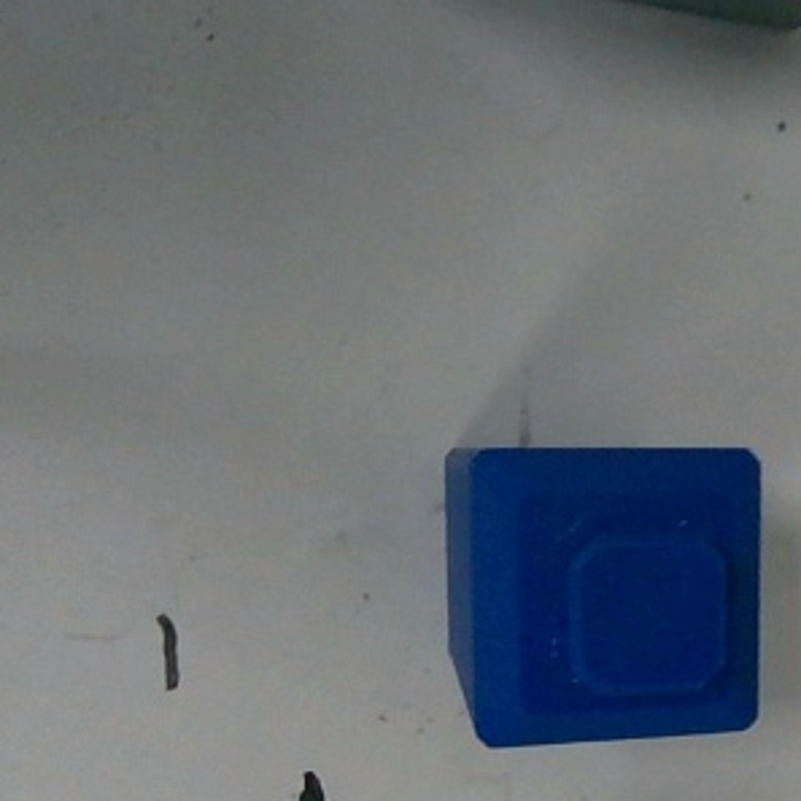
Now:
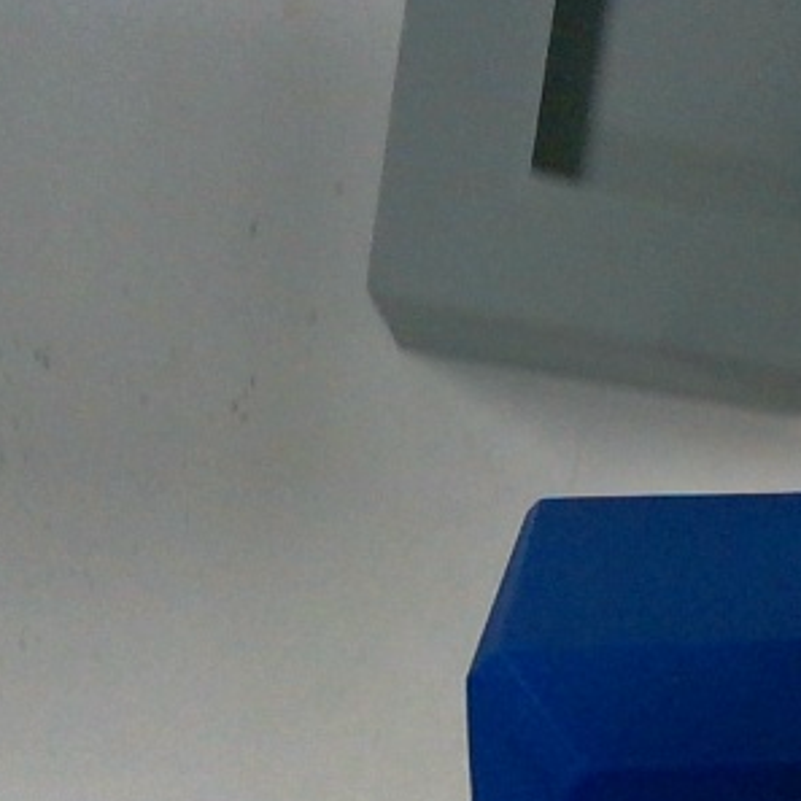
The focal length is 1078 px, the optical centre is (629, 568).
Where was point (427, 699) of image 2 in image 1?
[433, 348]
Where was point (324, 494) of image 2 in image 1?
[305, 126]
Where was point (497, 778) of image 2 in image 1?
on the gripper
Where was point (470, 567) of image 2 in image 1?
[466, 203]
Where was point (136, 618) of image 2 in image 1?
[114, 267]
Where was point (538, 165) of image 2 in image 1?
out of view
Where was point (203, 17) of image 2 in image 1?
out of view
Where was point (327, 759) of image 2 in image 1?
[333, 416]
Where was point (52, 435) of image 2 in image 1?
[0, 62]
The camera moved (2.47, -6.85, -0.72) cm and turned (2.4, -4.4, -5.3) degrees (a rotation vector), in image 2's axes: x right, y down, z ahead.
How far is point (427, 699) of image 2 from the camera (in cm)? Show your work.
In image 1: (433, 348)
Lens distortion: small
Corrected for the turn = (433, 348) rotated by (-2.4, 4.4, 5.3) degrees = (537, 384)
Shift in y = 384 - 699 = -315 px
Pixels from centre = 384 - 568 = -184 px
Depth = (focal length · move down - pixels from centre · move ahead) / shift = (1078 · (-6.85) - (-184) · (-0.72)) / (-315) = (-7384.3 - 132.48) / (-315) = -7516.78 / (-315) = 23.9 cm
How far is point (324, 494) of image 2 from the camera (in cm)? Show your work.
In image 1: (305, 126)
Lens distortion: small
Corrected for the turn = (305, 126) rotated by (-2.4, 4.4, 5.3) degrees = (436, 162)
Shift in y = 162 - 494 = -332 px
Pixels from centre = 162 - 568 = -406 px
Depth = (focal length · move down - pixels from centre · move ahead) / shift = (1078 · (-6.85) - (-406) · (-0.72)) / (-332) = (-7384.3 - 292.32) / (-332) = -7676.62 / (-332) = 23.1 cm
